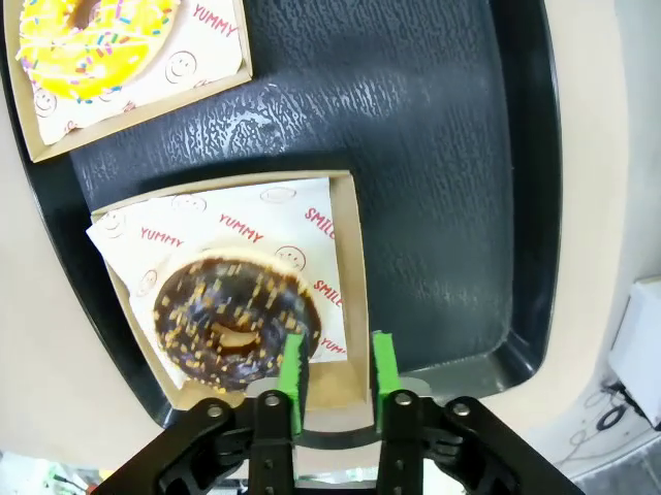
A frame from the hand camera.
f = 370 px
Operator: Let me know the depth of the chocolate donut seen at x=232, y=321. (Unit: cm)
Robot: That's 18.5 cm.
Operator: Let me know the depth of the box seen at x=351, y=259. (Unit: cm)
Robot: That's 18.4 cm.
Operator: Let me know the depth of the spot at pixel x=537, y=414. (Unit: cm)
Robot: That's 29.5 cm.
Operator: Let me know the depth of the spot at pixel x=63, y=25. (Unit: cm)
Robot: That's 11.6 cm.
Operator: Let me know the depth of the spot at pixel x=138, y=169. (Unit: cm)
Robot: That's 18.5 cm.
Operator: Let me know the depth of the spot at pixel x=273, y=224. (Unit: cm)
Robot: That's 17.1 cm.
